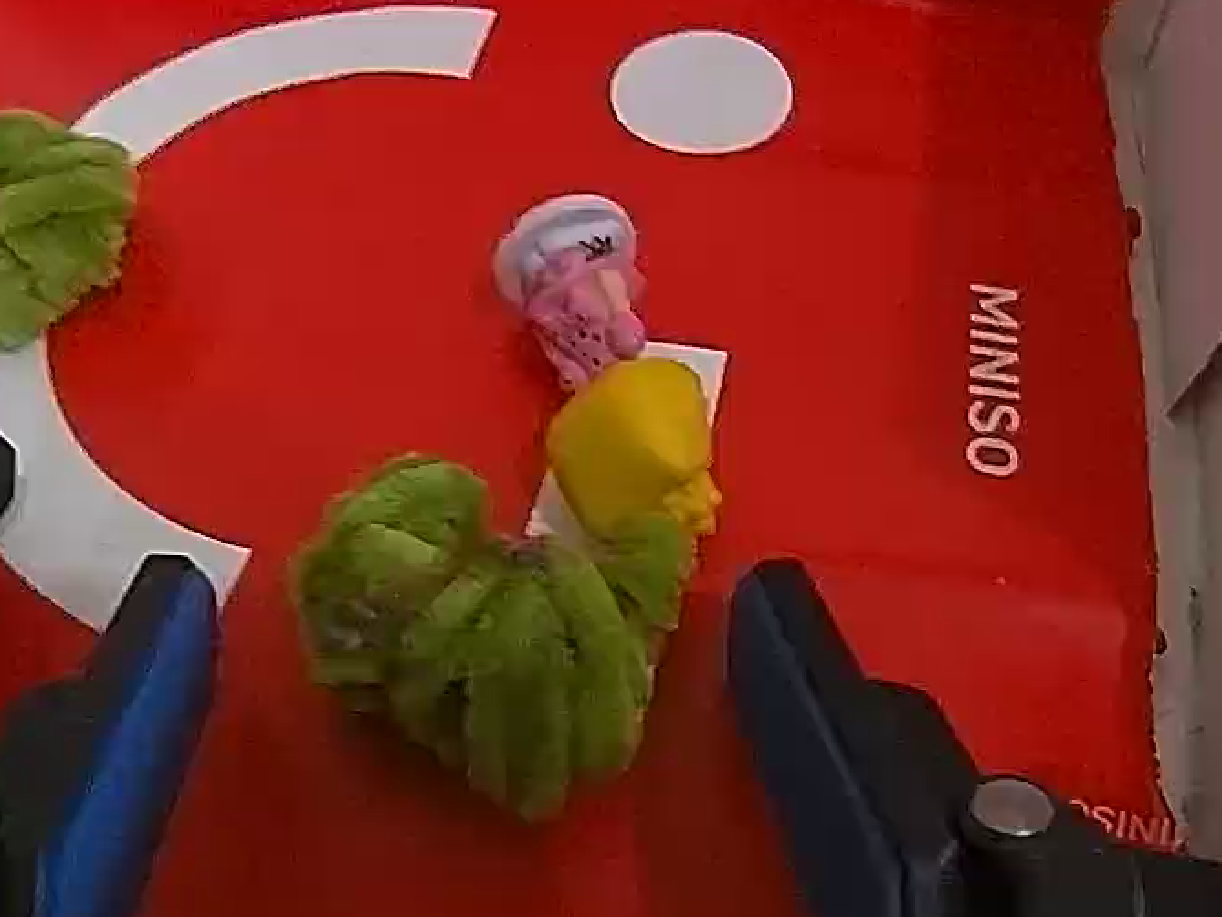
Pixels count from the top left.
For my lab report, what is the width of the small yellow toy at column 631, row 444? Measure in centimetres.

About 2.0 cm.

